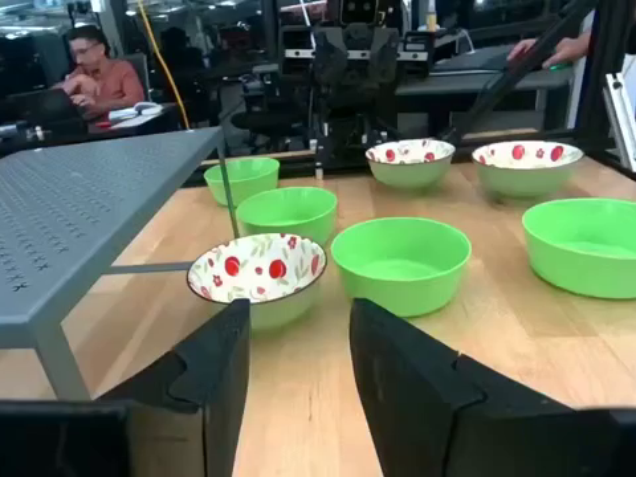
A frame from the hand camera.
1. Would the hand remain short of the patterned bowl at (264,269) following a 70 centimeters forward move along its axis? Answer yes or no.
No
2. what sideways move puts the gripper in line with the patterned bowl at (264,269) (centimetres)?
1.0 centimeters left, more or less.
